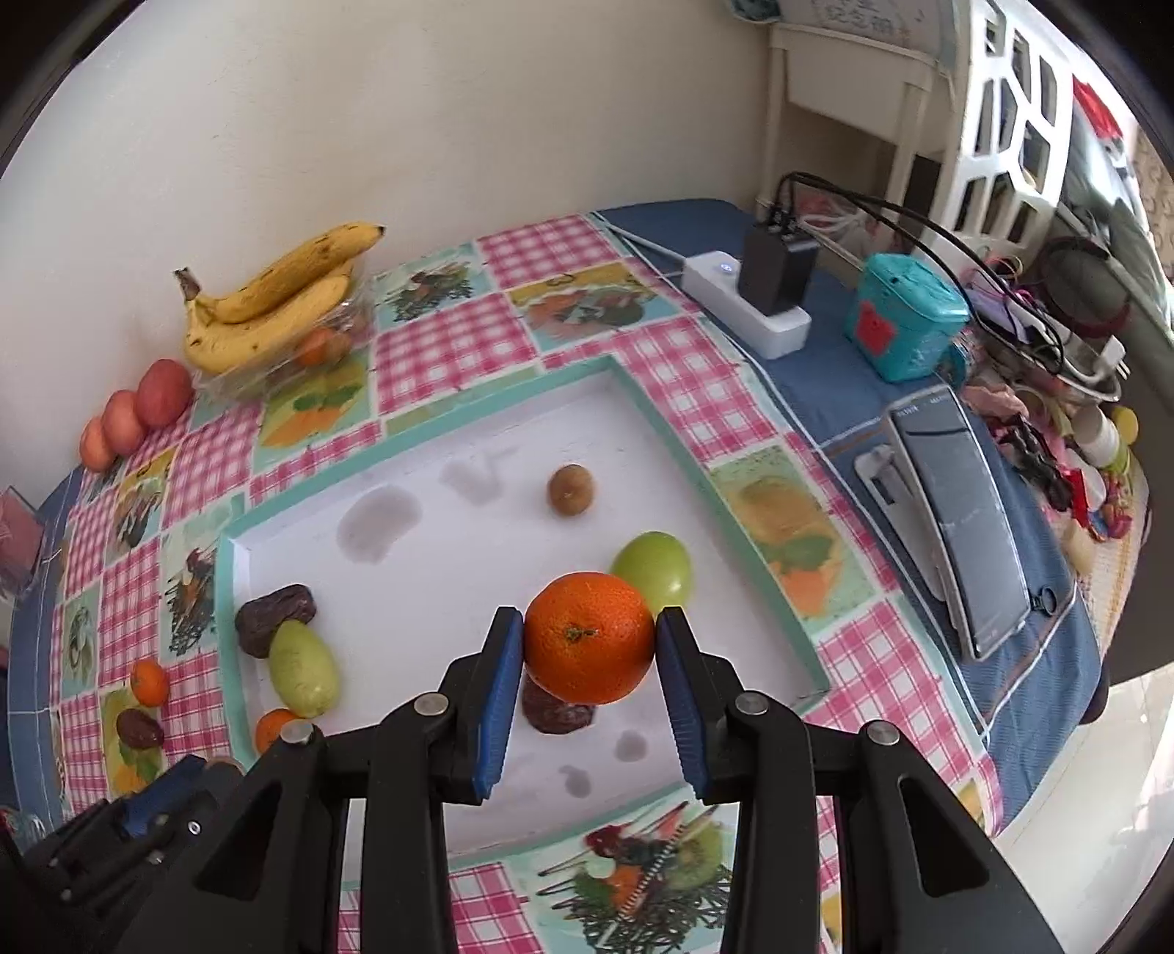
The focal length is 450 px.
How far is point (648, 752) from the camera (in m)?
0.183
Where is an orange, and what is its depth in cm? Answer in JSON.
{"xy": [588, 641], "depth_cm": 11.0}
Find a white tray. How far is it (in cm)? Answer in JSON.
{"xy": [486, 544], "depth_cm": 24.0}
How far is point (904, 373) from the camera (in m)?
0.277
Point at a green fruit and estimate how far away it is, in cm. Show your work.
Pixel: (658, 564)
Edges: (630, 542), (687, 600)
Span in the image = √((687 - 630)² + (600 - 542)²) = 81 px
True span ≈ 3.6 cm
Depth = focal length · true span / span in the image = 450 · 3.6 / 81 = 20.0 cm
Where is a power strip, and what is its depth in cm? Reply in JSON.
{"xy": [711, 276], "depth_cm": 31.9}
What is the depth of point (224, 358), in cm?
26.9
